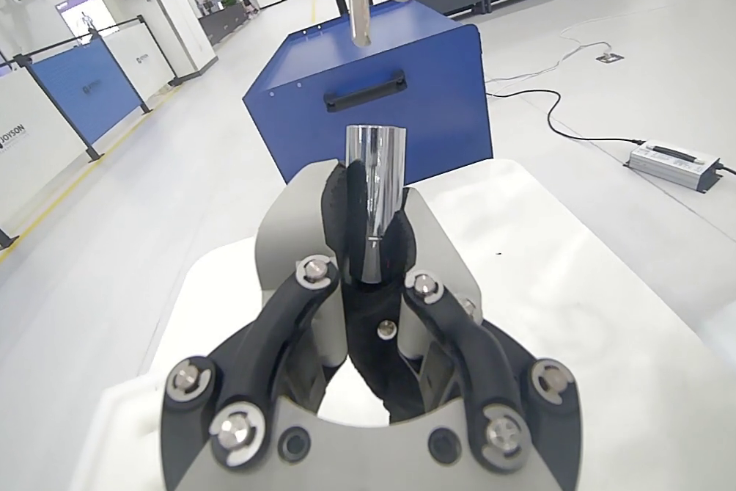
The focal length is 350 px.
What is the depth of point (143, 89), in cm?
480.5
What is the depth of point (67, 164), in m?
3.341
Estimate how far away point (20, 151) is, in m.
2.863
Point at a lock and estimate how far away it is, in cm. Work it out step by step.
Location: (373, 164)
Opposite edges: (376, 125), (376, 282)
Span in the image = 282 - 125 = 157 px
Real span ~ 5.1 cm
Depth = focal length * real span / span in the image = 350 * 5.1 / 157 = 11.4 cm
